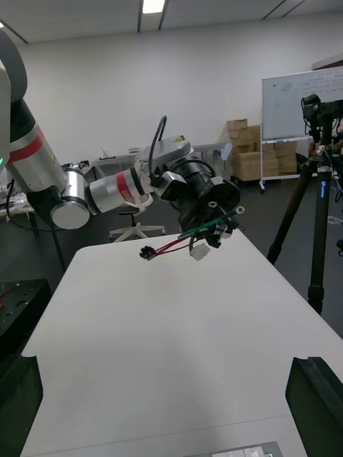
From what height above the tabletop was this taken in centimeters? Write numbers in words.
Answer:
Forty-eight centimetres.
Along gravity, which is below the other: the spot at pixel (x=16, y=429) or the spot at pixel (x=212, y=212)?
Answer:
The spot at pixel (x=212, y=212).
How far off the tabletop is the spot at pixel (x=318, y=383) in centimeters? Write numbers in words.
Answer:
Forty centimetres.
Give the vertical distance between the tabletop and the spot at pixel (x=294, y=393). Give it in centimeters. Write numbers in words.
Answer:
Thirty-eight centimetres.
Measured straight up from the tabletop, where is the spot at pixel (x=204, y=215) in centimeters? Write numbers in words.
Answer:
Thirty-three centimetres.
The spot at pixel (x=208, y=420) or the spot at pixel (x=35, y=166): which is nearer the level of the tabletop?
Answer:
The spot at pixel (x=208, y=420).
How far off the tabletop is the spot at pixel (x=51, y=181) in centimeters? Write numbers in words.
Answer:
Forty centimetres.
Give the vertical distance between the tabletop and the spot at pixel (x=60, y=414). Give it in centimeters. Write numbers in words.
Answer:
Zero centimetres.
